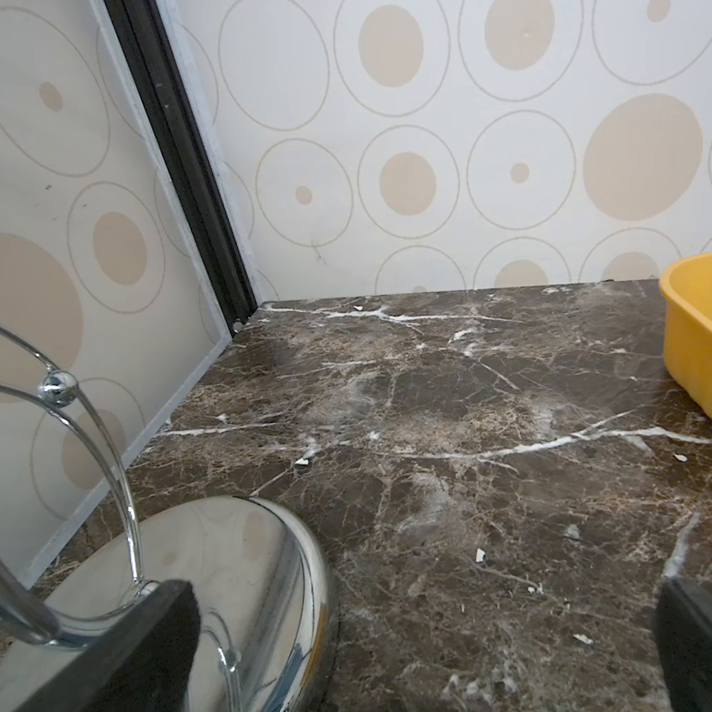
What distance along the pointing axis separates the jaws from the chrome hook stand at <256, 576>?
8.6 centimeters.
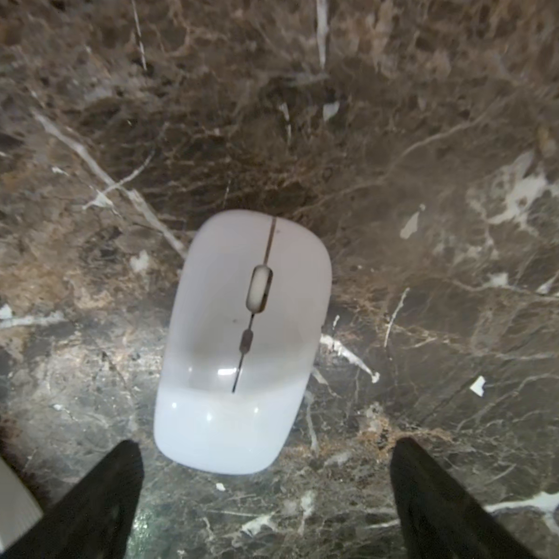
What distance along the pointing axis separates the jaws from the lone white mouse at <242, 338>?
2.9 centimeters.
